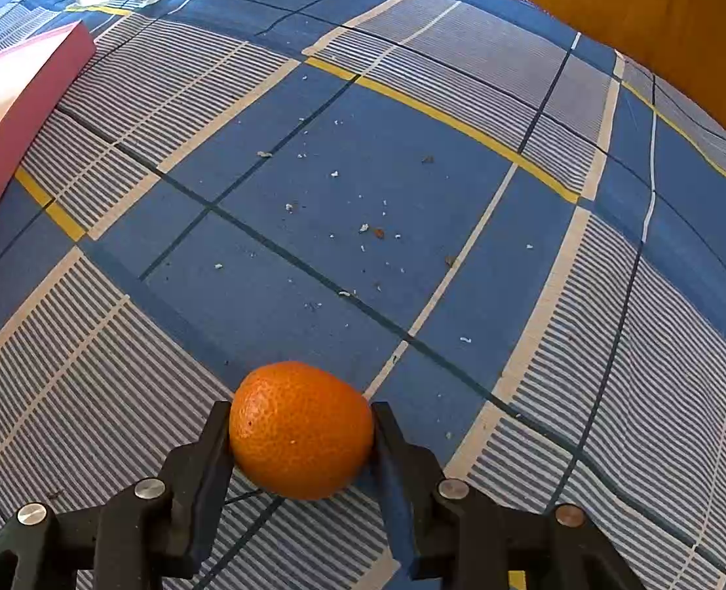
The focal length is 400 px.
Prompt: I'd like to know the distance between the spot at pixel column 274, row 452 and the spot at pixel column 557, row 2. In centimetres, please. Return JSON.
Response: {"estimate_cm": 42.1}

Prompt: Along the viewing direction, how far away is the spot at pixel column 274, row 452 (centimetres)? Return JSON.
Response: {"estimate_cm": 9.1}

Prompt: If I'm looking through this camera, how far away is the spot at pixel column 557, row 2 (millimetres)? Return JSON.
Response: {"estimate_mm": 274}

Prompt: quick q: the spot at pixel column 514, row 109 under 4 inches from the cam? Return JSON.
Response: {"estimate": false}

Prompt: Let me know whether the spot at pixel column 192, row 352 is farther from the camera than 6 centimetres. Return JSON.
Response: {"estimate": true}

